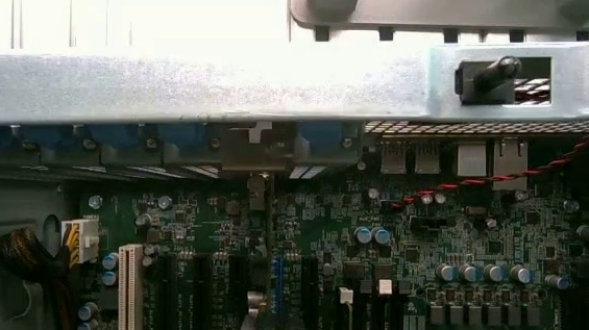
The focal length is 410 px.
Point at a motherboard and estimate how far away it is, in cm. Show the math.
Pixel: (441, 281)
Endpoints: (101, 257), (573, 286)
Apparent size = √((573 − 101)² + (286 − 257)²) = 473 px
Real size ≈ 26.5 cm
Depth = focal length × real size ÷ apparent size = 410 × 26.5 ÷ 473 = 23.0 cm
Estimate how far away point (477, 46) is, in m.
0.087
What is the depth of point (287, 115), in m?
0.087
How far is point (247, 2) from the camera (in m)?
0.259
